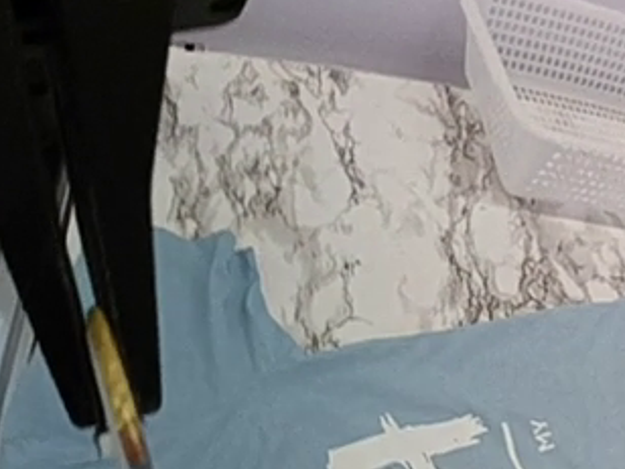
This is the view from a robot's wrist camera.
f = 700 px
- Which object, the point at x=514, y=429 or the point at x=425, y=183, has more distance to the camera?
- the point at x=425, y=183
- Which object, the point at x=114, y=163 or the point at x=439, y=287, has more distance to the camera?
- the point at x=439, y=287
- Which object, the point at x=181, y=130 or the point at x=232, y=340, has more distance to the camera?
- the point at x=181, y=130
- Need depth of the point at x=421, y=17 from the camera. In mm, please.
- about 747 mm
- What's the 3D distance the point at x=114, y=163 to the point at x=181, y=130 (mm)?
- about 525 mm
